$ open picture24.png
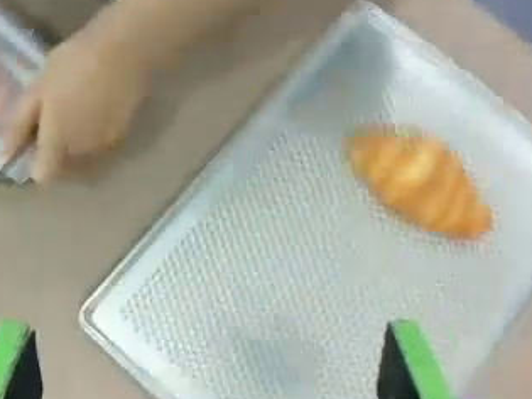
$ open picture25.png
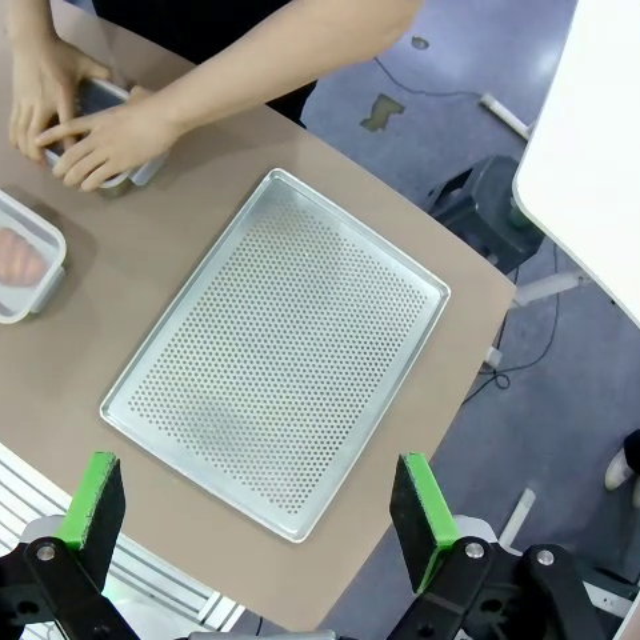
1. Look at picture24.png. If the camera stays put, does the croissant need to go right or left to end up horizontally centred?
left
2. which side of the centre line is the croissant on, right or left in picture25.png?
left
